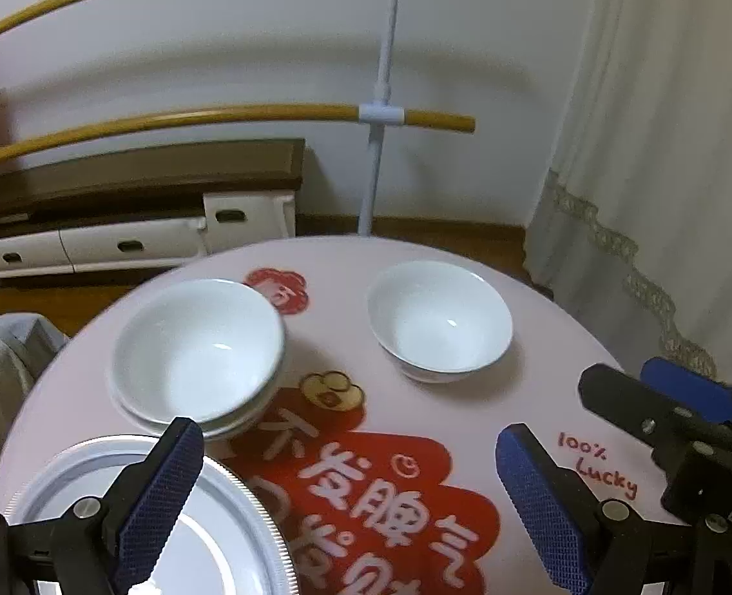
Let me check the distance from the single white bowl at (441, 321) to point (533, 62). 141.6 cm.
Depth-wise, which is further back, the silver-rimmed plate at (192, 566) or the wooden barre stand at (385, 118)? The wooden barre stand.
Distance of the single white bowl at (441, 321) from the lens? 38.3 cm.
